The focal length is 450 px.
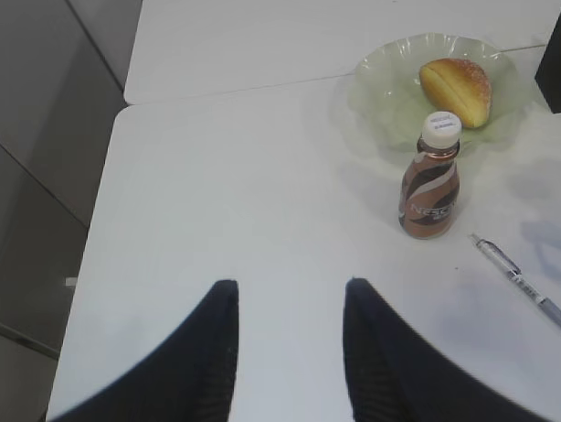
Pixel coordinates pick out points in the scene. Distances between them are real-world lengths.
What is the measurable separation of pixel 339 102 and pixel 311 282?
0.282 meters

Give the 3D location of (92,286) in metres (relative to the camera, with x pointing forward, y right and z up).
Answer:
(0.549, -0.226, -0.091)

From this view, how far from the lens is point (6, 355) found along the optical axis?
1.000 meters

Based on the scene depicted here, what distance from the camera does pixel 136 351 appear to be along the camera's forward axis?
1.632 ft

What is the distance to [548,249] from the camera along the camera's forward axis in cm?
48.4

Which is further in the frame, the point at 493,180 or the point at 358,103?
the point at 358,103

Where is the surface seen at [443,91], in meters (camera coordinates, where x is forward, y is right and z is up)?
(0.570, 0.208, 0.153)

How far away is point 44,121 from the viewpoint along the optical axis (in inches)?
45.91

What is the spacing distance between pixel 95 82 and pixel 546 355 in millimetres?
1332

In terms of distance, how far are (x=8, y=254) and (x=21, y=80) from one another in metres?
0.412

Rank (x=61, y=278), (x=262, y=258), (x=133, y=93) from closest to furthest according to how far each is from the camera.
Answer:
1. (x=262, y=258)
2. (x=133, y=93)
3. (x=61, y=278)

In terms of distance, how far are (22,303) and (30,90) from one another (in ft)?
1.682

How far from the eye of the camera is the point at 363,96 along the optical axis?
0.603 metres

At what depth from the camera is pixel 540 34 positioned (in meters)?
0.662

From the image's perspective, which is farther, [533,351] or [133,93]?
[133,93]

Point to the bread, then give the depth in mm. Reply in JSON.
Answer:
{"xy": [456, 79], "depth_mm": 560}

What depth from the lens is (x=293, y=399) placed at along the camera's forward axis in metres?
0.445

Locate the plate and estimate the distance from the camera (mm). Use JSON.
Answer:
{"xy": [377, 90], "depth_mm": 621}

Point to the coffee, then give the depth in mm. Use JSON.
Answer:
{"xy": [429, 178], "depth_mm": 429}

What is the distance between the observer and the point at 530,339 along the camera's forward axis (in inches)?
17.29
